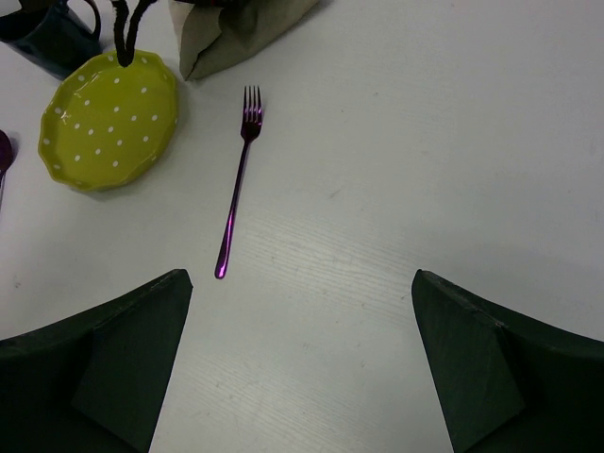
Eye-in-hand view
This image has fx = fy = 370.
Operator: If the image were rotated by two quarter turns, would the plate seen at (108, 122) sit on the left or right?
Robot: right
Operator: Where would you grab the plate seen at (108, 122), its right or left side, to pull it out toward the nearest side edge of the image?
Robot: left
